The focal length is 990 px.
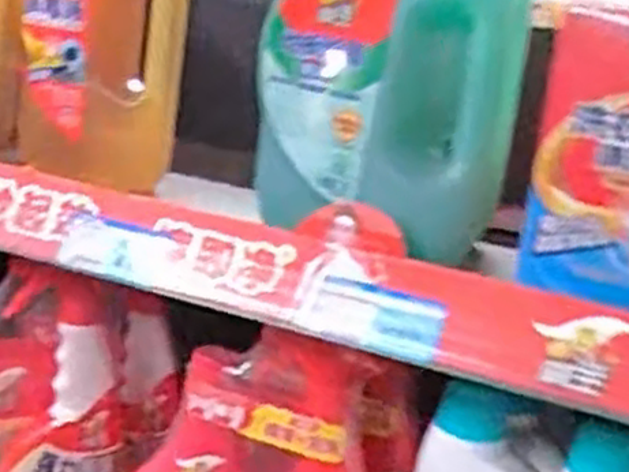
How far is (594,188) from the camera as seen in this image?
55.3 centimetres

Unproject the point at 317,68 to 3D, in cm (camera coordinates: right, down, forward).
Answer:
(0.2, -10.9, 64.6)

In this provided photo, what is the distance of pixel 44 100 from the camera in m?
0.78

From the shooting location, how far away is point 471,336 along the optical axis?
0.57 metres

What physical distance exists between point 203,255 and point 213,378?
0.359 feet

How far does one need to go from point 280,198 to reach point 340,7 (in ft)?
0.61

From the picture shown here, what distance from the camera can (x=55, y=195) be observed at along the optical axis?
0.69m

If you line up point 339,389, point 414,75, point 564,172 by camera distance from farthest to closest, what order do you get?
point 339,389 > point 414,75 > point 564,172

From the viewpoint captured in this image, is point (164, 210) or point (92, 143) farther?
point (92, 143)

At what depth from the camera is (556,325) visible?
55.7 centimetres

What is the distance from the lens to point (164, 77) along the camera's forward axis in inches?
29.91

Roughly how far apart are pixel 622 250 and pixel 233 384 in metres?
0.29

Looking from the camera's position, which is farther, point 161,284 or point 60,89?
point 60,89

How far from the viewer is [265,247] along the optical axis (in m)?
0.63

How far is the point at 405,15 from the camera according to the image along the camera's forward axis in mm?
609

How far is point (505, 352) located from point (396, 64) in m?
0.19

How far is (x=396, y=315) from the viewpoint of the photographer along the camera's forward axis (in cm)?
58.8

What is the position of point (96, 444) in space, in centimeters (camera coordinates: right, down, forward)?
(-17.3, 16.5, 78.9)

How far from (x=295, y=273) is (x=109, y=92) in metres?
0.24

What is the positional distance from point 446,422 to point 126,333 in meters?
0.29

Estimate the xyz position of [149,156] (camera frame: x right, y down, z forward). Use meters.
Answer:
(-0.131, -0.064, 0.791)

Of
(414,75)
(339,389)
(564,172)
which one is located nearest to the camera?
(564,172)

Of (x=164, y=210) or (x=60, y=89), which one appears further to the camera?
(x=60, y=89)
